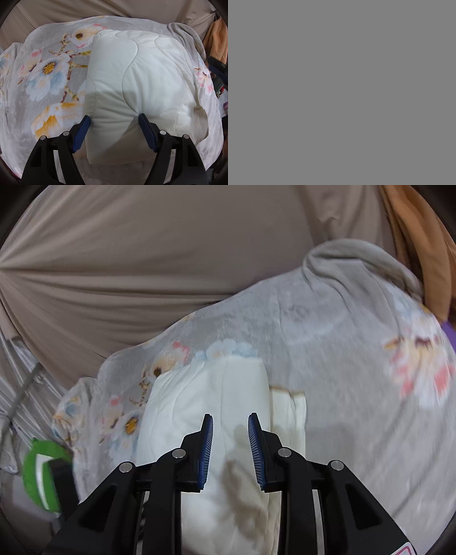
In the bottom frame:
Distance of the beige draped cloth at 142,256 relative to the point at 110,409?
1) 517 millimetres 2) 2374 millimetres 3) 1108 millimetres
1)
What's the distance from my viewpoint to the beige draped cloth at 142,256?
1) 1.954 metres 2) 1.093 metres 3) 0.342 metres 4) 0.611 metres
3)
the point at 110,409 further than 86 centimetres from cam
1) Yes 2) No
2)
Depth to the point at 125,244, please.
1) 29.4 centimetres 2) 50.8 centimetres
1)
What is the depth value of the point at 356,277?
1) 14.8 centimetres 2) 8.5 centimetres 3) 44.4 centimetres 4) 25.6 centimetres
4)
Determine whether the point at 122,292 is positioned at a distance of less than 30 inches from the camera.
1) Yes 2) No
1)
